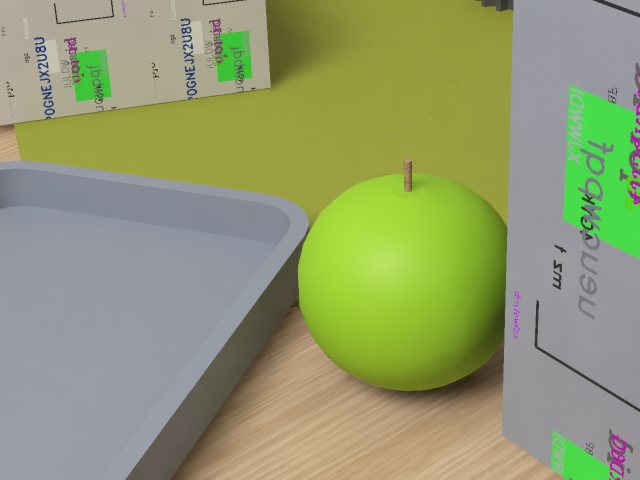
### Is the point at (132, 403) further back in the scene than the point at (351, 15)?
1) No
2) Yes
1) No

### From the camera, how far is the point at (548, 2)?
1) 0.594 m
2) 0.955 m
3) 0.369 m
3) 0.369 m

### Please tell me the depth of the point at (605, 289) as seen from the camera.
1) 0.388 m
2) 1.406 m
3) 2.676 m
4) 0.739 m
1) 0.388 m

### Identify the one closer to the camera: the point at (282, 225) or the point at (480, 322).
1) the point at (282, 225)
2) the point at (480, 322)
2) the point at (480, 322)

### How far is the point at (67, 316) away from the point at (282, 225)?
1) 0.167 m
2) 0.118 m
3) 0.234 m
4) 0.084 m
4) 0.084 m

